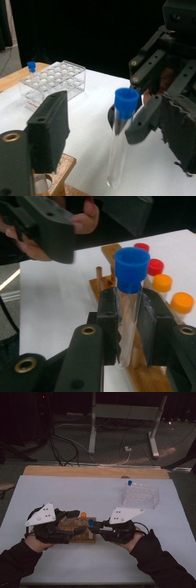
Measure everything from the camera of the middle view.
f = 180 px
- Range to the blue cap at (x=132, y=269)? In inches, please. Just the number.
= 2.5
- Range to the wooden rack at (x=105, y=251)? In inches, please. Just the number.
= 12.5
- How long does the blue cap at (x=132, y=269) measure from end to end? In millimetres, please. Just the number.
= 19
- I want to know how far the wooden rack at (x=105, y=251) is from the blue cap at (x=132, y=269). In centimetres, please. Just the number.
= 26.3
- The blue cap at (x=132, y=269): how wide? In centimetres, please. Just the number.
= 1.2
